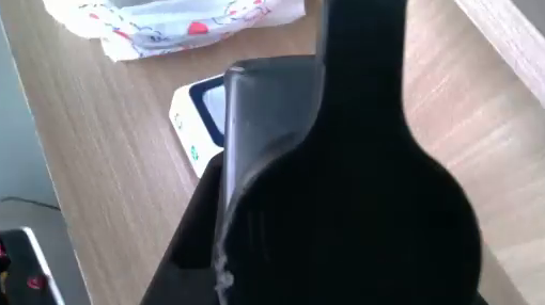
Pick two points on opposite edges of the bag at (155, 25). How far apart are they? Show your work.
True size: about 27.7 cm
Edges: (64, 25), (275, 25)
Apparent size = 275 - 64 = 211 px
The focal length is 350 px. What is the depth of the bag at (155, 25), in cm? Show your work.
Depth = focal length * true size / apparent size = 350 * 27.7 / 211 = 45.9 cm
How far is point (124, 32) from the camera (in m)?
0.415
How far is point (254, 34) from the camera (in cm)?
54.4
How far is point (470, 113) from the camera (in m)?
0.443
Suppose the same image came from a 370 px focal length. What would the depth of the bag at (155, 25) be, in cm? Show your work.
Depth = focal length * true size / apparent size = 370 * 27.7 / 211 = 48.6 cm
